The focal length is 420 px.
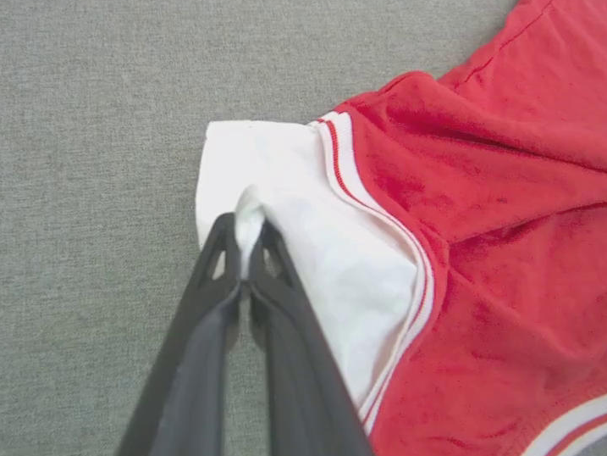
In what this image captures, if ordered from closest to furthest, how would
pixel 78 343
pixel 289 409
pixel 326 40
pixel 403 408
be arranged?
1. pixel 289 409
2. pixel 78 343
3. pixel 403 408
4. pixel 326 40

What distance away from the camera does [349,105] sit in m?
0.21

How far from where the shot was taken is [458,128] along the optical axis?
211mm

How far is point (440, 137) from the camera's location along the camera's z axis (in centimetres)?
21.5

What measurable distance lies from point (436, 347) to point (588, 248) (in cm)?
10.4

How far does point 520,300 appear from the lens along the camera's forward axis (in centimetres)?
20.5

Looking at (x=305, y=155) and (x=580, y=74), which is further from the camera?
(x=580, y=74)

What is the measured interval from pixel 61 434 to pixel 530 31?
335 millimetres

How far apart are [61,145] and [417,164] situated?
17.0cm

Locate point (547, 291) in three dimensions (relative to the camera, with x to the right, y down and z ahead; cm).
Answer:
(11.2, 2.9, 21.6)

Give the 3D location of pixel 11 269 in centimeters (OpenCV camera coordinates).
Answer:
(-12.3, 1.9, 15.7)

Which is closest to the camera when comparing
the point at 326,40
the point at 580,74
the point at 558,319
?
the point at 558,319

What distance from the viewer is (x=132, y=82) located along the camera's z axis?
194 millimetres

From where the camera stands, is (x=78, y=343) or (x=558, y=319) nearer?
(x=78, y=343)

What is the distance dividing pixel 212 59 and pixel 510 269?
17.9 cm

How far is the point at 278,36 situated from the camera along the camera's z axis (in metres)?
0.23

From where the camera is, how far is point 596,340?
0.677ft

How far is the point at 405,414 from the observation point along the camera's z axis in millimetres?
180

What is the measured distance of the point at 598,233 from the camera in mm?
235

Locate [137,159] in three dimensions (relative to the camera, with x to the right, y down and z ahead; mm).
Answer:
(-78, -32, 183)

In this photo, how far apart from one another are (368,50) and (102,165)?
160 mm

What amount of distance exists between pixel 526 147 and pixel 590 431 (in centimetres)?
13.0
